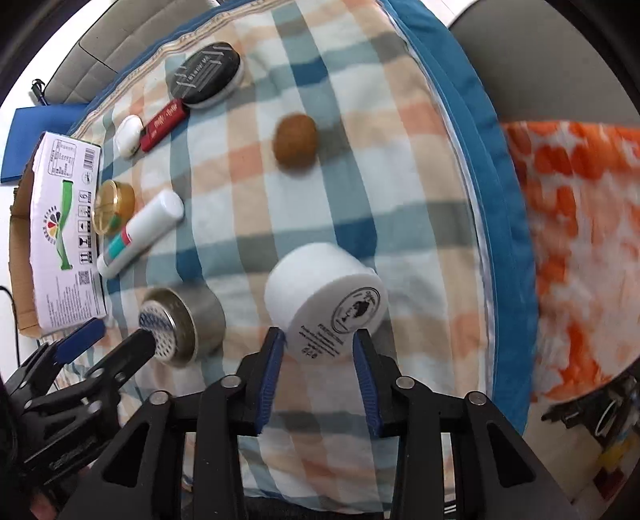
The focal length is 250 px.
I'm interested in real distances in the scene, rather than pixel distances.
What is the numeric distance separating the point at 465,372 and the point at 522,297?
0.08 meters

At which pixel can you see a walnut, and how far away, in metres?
(295, 142), 0.159 metres

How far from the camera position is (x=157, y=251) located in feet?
0.67

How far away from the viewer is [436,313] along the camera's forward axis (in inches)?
6.23

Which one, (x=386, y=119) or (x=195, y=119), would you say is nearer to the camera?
(x=386, y=119)

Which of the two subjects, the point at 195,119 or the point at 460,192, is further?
the point at 195,119

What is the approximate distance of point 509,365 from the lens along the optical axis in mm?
152

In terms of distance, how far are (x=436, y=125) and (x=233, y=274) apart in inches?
7.67

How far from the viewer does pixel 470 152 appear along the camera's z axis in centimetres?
14.7

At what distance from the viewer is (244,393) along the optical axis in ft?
0.22

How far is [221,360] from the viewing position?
203 mm

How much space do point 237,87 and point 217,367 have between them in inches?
10.46

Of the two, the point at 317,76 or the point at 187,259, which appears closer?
the point at 317,76

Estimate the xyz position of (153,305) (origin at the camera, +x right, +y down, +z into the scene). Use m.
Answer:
(-0.130, 0.026, 0.160)

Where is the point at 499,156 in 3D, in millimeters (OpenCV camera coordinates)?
(143, -92, 140)

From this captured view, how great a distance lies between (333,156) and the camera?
0.17m

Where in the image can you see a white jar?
[324,296]

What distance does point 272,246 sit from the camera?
17.7 cm

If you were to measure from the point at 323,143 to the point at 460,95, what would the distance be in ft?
0.43
